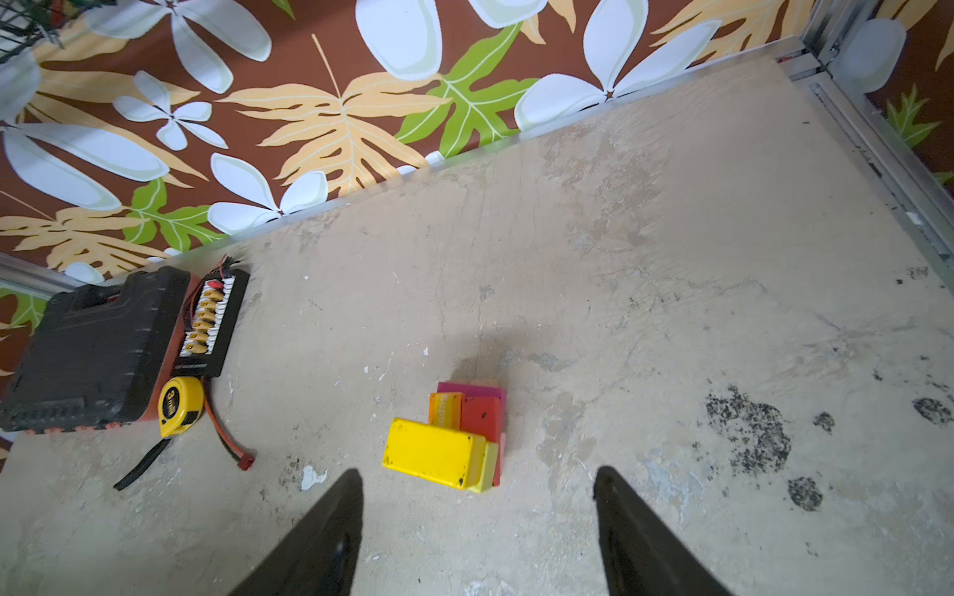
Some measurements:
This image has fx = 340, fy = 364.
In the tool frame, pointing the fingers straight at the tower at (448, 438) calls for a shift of 1.5 centimeters to the left and 7.9 centimeters down.
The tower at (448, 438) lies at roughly 20.7 centimeters from the camera.
